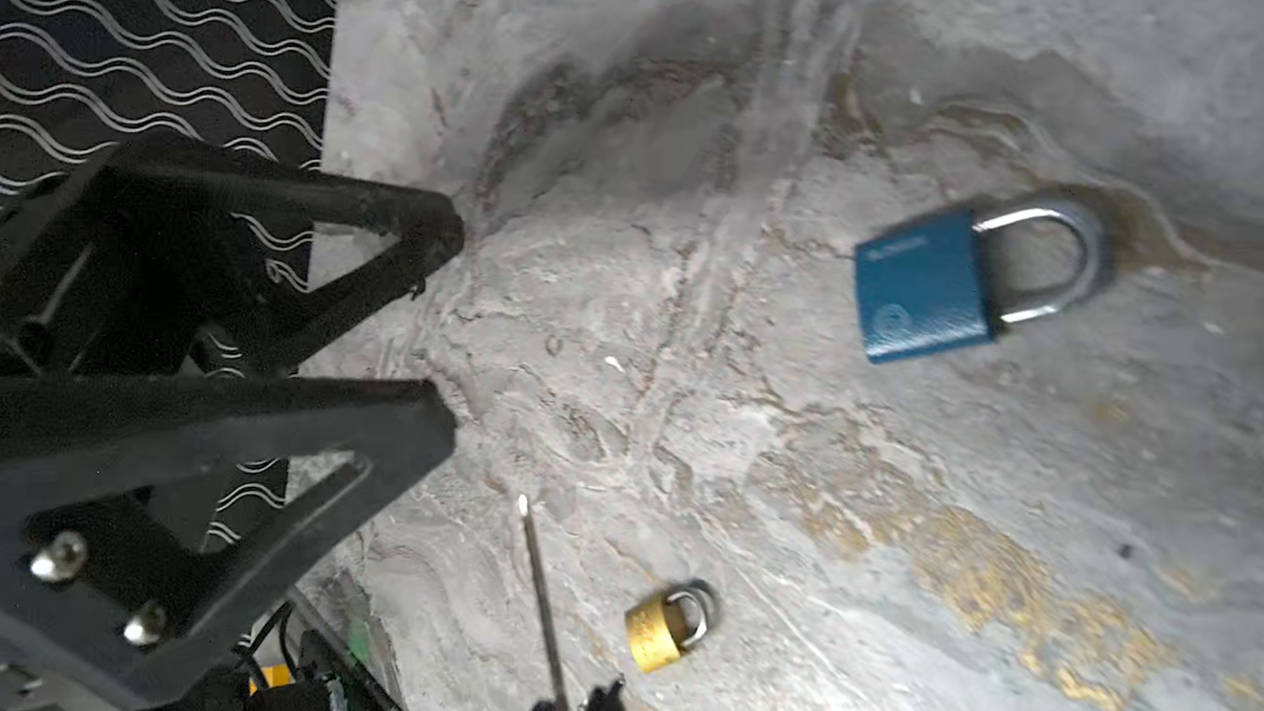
Tap the blue padlock near (929,307) on its left side, camera view. Does the blue padlock near (929,307) end up closer or farther, relative to the brass padlock near (661,631)? Answer: farther
With x set to the blue padlock near (929,307)'s center column, would img[:, x:] contain the brass padlock near (661,631)'s center? Answer: no
